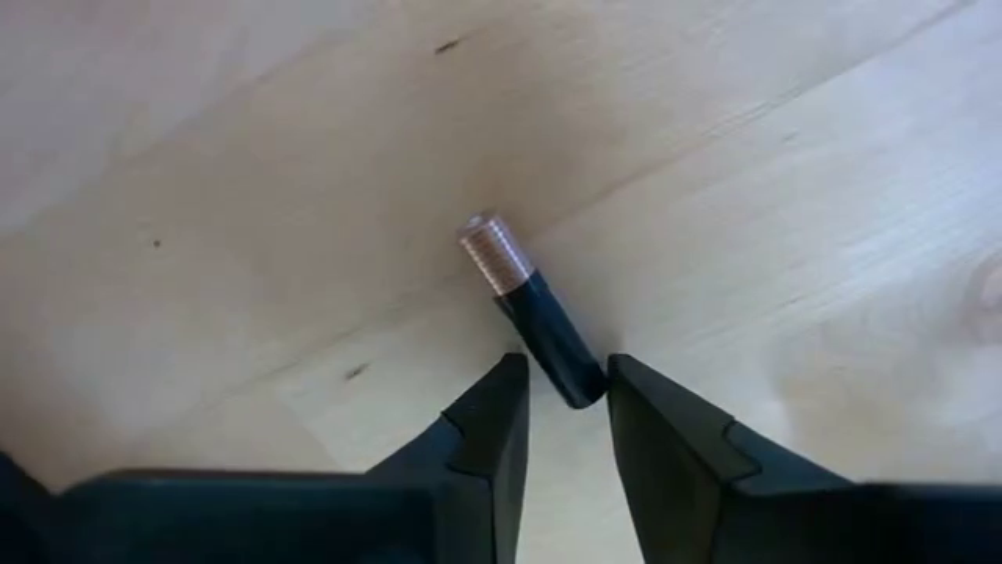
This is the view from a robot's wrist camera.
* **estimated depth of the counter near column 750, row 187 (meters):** 0.094
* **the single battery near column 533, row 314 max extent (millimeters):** 45
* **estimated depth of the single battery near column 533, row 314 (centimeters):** 9.6
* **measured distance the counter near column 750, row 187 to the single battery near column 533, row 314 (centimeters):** 4.7
